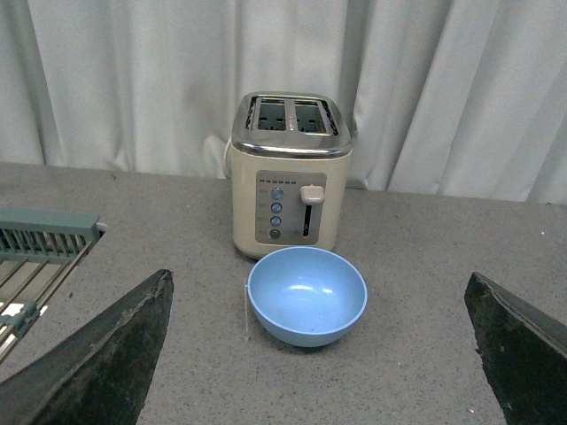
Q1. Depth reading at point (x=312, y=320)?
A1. 42.7 cm

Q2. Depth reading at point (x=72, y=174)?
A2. 71.1 cm

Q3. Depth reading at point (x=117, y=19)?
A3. 58.2 cm

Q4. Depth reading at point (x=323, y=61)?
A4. 58.2 cm

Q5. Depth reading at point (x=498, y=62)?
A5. 57.5 cm

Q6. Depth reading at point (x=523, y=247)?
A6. 58.8 cm

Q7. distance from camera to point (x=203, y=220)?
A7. 59.2 cm

